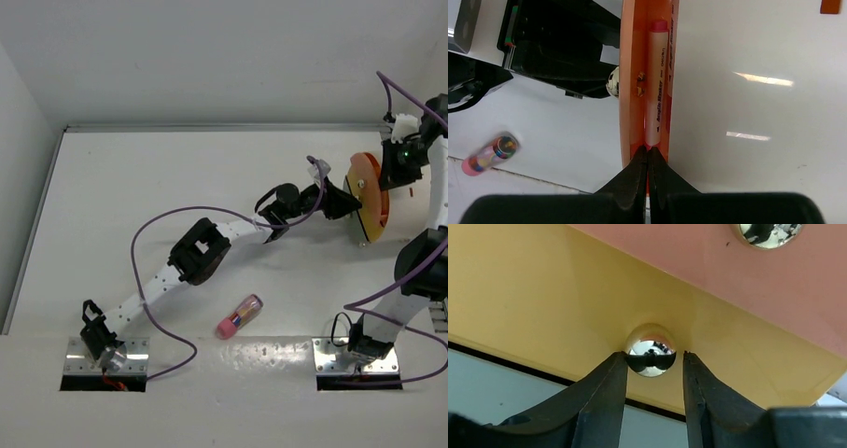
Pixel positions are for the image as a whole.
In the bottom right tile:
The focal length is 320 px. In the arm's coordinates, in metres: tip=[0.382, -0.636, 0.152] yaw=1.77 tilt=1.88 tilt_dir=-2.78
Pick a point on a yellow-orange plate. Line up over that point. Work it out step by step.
Yellow-orange plate: pixel (499, 278)
Where the gripper would land: (652, 360)
Error right in the picture ≈ -0.071 m
Error up in the picture ≈ -0.003 m
Picture right, in the arm's axes = (cos(yaw), sin(yaw)) = (cos(1.77), sin(1.77)) = (-0.198, 0.980)
Picture up, in the arm's axes = (-sin(yaw), cos(yaw)) = (-0.980, -0.198)
Move = error right × picture right + error up × picture up = -0.071 × (-0.198, 0.980) + (-0.003) × (-0.980, -0.198) = (0.017, -0.069) m
New position = tip + move = (0.382, -0.636) + (0.017, -0.069) = (0.399, -0.705) m
Distance to move = √(0.017² + (-0.069)²) = 0.071 m
Lined up already (within 0.02 m)? 0.071 ≥ 0.02, so no
